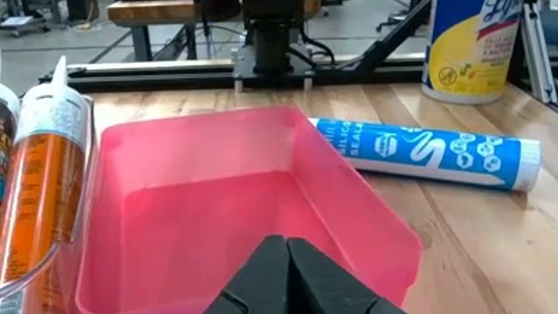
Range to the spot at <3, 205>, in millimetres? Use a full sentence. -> The spot at <3, 205> is at a depth of 270 millimetres.
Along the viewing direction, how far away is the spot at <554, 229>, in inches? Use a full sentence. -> The z-distance from the camera to the spot at <554, 229> is 15.3 inches.
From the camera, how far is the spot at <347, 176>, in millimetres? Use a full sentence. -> The estimated depth of the spot at <347, 176> from the camera is 346 millimetres.
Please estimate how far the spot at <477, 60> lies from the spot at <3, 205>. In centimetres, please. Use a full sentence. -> The direct distance between the spot at <477, 60> and the spot at <3, 205> works out to 58.2 centimetres.
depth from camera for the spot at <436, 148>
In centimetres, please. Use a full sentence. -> Along the camera's viewing axis, the spot at <436, 148> is 43.5 centimetres out.
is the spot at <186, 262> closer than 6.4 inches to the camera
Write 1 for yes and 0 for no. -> 0
